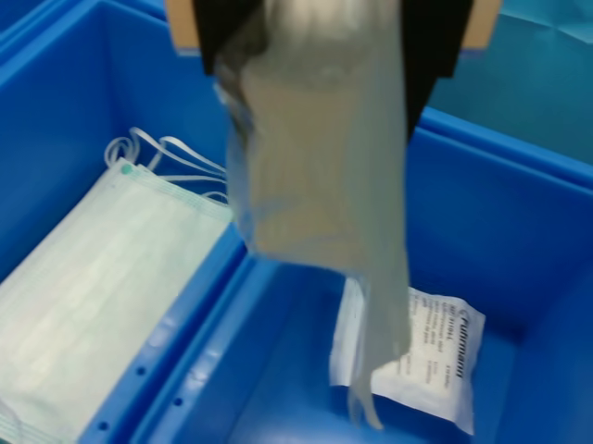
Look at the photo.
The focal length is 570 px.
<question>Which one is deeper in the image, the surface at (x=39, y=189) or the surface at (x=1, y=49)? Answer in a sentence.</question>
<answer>Looking at the surface at (x=1, y=49) and the surface at (x=39, y=189), the one further back is the surface at (x=39, y=189).</answer>
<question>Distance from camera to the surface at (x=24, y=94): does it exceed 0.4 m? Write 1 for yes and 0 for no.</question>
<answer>0</answer>
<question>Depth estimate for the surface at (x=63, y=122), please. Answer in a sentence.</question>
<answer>Relative to the camera, the surface at (x=63, y=122) sits at a depth of 0.316 m.</answer>
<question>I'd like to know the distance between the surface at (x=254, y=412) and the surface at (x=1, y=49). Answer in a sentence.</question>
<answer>The distance from the surface at (x=254, y=412) to the surface at (x=1, y=49) is 0.215 m.</answer>
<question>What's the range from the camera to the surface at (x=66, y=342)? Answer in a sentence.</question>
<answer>From where the picture was taken, the surface at (x=66, y=342) is about 0.290 m away.</answer>
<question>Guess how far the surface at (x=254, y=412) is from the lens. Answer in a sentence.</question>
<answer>The surface at (x=254, y=412) is at a depth of 0.295 m.</answer>
